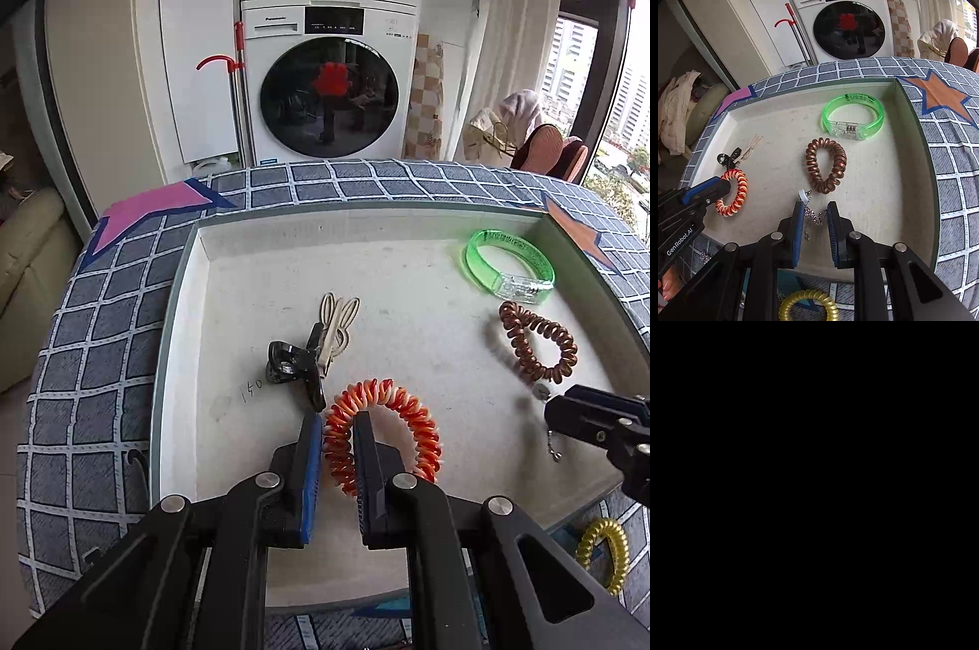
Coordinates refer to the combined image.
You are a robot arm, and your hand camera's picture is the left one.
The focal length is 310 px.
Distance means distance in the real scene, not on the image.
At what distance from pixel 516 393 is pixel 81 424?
25.9 centimetres

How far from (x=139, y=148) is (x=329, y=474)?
90.4cm

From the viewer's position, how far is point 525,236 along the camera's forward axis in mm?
226

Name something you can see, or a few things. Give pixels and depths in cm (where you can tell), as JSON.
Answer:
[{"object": "orange-and-white spiral band", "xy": [387, 420]}, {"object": "beige clip", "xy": [330, 340], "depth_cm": 16.4}, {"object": "white tray", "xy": [170, 350], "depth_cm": 13.3}, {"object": "chain", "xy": [550, 449]}]

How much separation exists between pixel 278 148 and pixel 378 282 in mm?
1049

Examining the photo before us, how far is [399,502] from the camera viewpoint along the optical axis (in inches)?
2.66

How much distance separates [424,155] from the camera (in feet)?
3.840

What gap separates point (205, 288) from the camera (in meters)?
0.194

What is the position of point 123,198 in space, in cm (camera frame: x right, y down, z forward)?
(-60.4, -38.5, 72.4)

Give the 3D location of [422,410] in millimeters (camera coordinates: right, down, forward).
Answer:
(42, 37, 124)

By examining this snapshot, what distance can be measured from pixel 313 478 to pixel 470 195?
318 millimetres

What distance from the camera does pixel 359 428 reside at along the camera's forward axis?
10.1 cm

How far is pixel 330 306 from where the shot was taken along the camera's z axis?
0.180 meters

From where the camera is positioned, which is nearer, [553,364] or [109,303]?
[553,364]

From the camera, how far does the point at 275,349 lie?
0.139 m

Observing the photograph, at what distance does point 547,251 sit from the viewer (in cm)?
21.6

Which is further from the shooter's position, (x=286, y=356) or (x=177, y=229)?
(x=177, y=229)

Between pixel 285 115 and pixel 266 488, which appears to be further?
pixel 285 115
